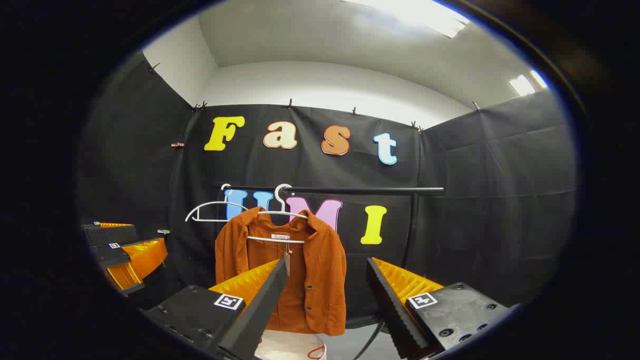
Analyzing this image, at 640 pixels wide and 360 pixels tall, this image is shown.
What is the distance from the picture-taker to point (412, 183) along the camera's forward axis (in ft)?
3.90

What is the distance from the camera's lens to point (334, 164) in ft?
3.65

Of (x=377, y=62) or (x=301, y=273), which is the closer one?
(x=301, y=273)

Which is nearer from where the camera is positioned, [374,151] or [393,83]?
[374,151]

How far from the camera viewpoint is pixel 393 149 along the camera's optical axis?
1233 mm

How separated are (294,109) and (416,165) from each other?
110.6 cm

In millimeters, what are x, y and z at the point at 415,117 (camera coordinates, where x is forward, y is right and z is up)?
(1748, 1193, 905)

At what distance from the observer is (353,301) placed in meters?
0.93

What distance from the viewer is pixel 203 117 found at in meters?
1.01

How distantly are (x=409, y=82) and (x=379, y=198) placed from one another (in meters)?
2.32

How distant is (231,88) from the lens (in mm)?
1471

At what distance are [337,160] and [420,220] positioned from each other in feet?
2.64

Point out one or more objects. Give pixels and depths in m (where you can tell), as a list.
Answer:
- rust-orange corduroy jacket (303,270): 0.488 m
- pale pink hamper (290,352)
- empty white hanger (211,210)
- black rail (356,190): 0.382 m

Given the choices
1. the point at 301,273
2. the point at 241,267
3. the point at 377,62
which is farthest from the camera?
the point at 377,62

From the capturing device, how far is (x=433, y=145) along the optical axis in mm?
1197

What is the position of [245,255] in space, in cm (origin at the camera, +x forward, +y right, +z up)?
(39.3, -21.0, -23.5)

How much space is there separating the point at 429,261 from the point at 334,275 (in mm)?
874

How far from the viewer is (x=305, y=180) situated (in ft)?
3.47
